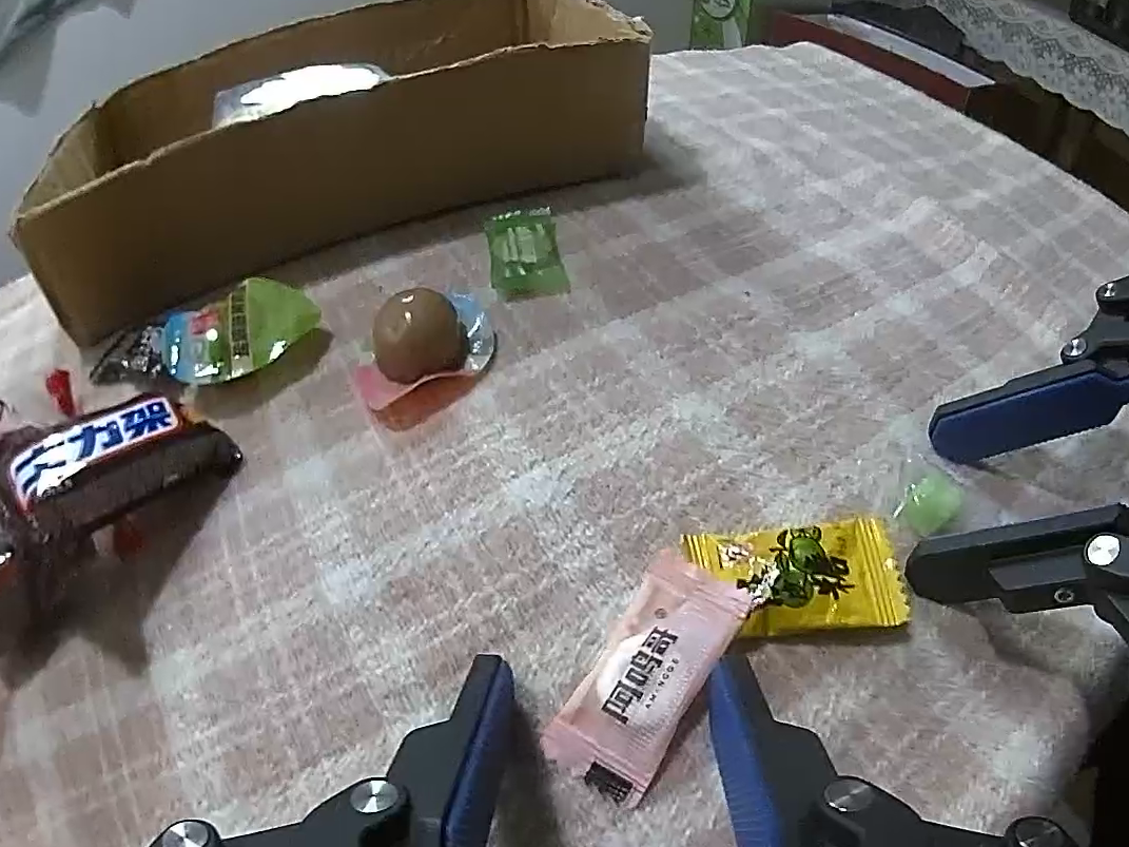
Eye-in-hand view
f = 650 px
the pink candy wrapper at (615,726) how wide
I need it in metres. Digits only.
0.020
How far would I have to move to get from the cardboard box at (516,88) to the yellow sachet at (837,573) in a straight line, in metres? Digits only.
0.191
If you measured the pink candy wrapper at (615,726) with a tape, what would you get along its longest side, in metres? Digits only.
0.048
